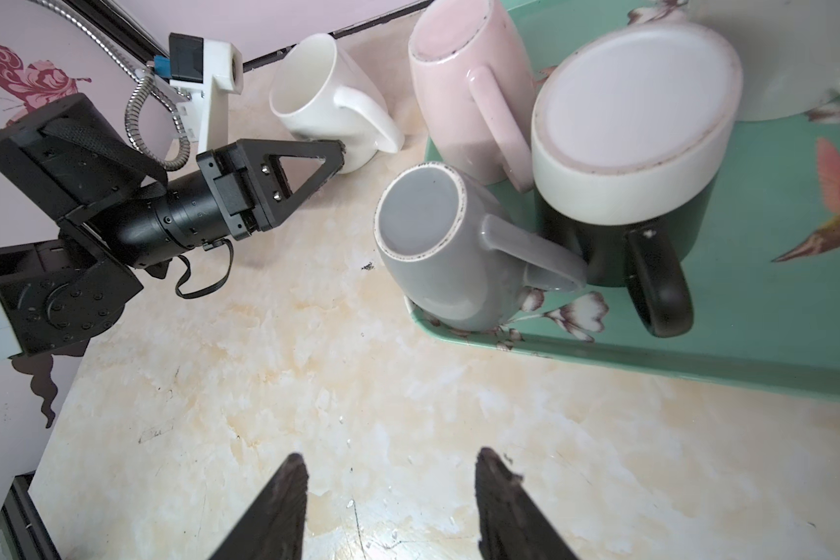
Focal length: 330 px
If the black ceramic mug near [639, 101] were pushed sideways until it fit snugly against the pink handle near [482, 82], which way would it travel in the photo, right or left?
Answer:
left
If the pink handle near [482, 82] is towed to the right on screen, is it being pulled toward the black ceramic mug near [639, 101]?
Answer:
yes
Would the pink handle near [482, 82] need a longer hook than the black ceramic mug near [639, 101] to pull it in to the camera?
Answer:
yes
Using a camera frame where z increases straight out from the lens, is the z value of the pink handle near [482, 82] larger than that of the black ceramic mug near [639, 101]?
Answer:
yes
